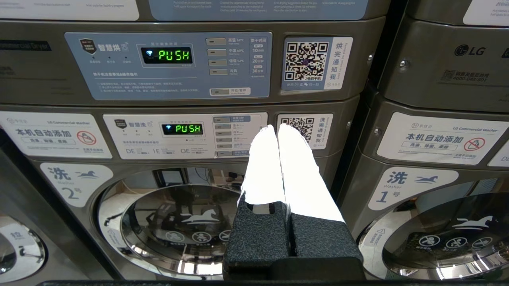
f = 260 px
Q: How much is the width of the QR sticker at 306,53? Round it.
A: 0.06 m
